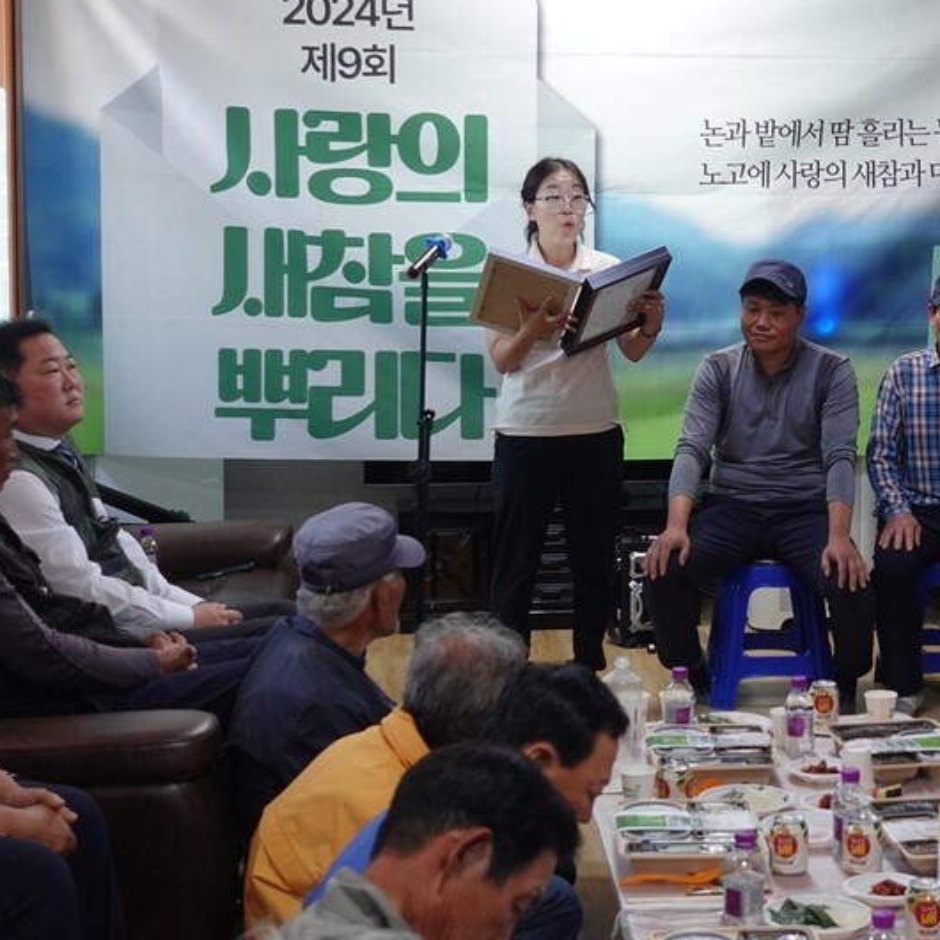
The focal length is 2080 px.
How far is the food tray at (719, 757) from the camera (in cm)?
413.5
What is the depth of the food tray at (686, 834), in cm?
356.6
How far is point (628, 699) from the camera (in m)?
4.151
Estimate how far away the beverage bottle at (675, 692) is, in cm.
430.8
